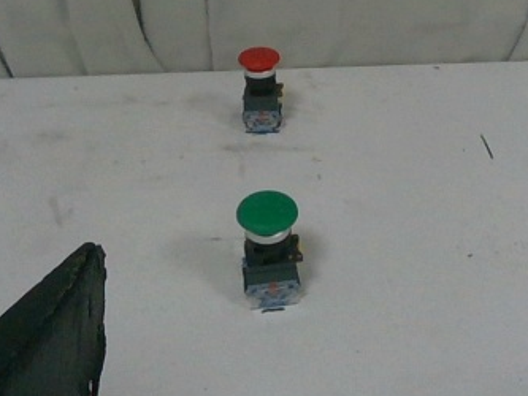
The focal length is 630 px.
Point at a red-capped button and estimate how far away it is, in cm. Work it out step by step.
Position in the image: (259, 57)
Edges: (238, 60), (279, 60)
Size in the image = 279 - 238 = 41 px
Real size ~ 3.7 cm
Distance from the camera = focal length * real size / size in the image = 630 * 3.7 / 41 = 56.9 cm
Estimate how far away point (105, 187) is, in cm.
54.0
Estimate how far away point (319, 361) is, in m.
0.385
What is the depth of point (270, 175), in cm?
54.8
